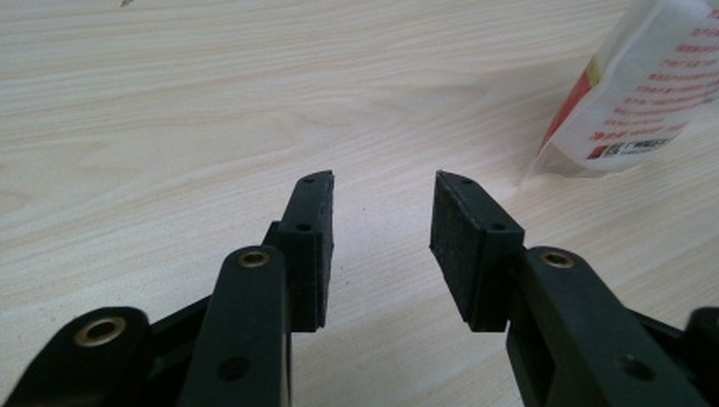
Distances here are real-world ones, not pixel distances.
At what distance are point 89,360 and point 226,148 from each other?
139 millimetres

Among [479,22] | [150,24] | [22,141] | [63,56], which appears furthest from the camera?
[479,22]

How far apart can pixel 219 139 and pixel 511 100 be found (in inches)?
6.78

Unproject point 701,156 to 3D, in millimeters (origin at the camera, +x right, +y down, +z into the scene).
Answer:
(206, -28, 220)

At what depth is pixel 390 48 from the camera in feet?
0.788

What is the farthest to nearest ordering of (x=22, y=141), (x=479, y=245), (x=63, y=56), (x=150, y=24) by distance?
(x=150, y=24) → (x=63, y=56) → (x=22, y=141) → (x=479, y=245)

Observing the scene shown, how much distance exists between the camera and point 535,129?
0.214m

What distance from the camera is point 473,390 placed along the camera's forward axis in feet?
0.436

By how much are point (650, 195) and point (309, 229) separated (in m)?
0.204

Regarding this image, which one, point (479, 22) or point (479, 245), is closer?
point (479, 245)

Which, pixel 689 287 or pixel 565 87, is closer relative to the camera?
pixel 689 287

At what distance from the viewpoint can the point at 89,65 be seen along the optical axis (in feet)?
0.649

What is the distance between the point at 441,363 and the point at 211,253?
0.100m

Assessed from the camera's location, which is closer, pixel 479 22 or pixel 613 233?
pixel 613 233

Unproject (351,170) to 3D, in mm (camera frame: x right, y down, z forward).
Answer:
(-4, -16, 181)

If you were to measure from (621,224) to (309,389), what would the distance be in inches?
6.61

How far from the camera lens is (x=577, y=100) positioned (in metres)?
0.152

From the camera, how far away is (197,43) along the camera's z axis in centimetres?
21.9

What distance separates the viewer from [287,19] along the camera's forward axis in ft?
0.800

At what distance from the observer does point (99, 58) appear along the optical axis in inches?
7.94

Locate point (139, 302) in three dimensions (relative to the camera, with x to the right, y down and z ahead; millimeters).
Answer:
(-81, 36, 135)

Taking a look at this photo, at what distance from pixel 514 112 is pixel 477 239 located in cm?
16.9

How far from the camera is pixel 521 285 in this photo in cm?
7.4
